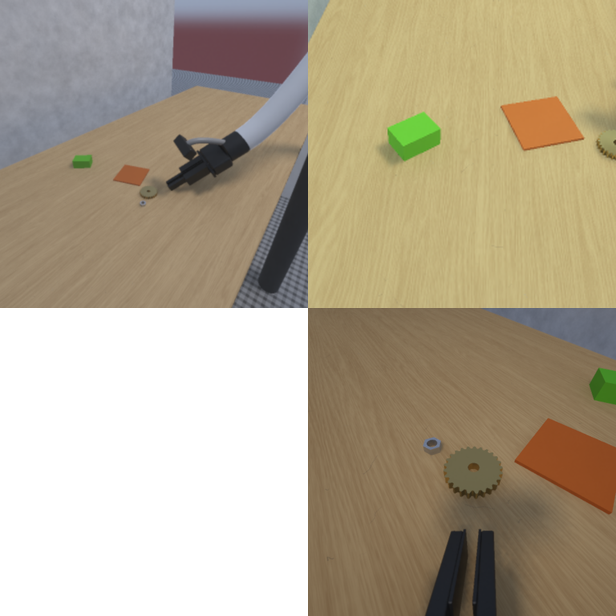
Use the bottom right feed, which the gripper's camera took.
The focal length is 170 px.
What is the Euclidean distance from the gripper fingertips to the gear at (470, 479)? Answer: Around 4.1 cm
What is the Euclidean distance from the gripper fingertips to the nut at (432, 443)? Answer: Around 8.7 cm
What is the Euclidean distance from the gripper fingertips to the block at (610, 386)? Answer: Around 24.0 cm
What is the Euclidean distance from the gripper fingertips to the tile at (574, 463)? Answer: Around 10.5 cm
